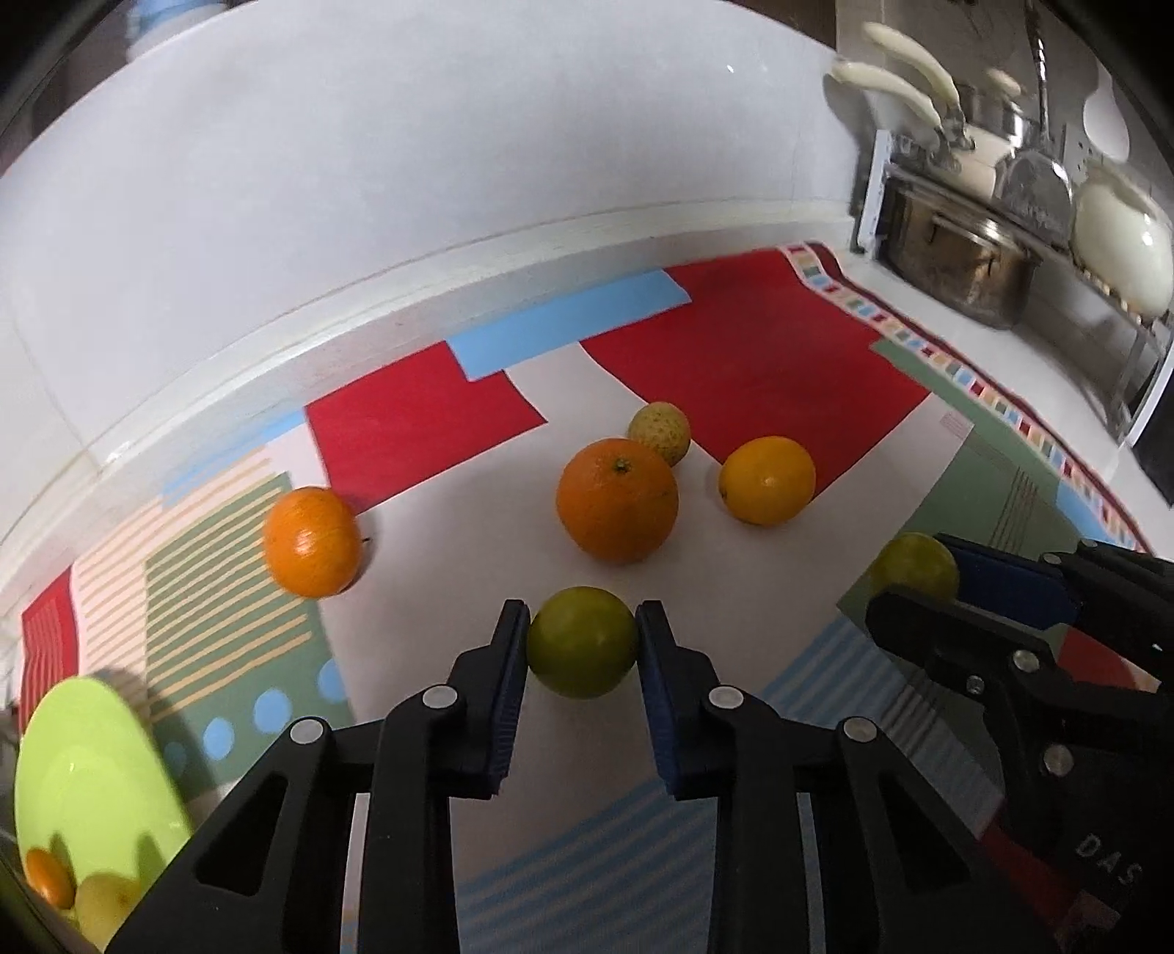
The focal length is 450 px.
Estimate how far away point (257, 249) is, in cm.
15.5
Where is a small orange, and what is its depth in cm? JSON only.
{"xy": [312, 541], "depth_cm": 13.1}
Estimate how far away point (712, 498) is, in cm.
17.5
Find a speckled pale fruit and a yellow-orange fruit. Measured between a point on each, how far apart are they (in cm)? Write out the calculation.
Speckled pale fruit: pixel (658, 432), depth ~ 17.3 cm
Yellow-orange fruit: pixel (767, 480), depth ~ 14.8 cm
Gap across the image ~ 4.0 cm
Depth gap = 17.3 - 14.8 = 2.5 cm
Distance = sqrt(gap across the image**2 + depth gap**2) = sqrt(4.0**2 + 2.5**2) = 4.7 cm
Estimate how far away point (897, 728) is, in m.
0.108
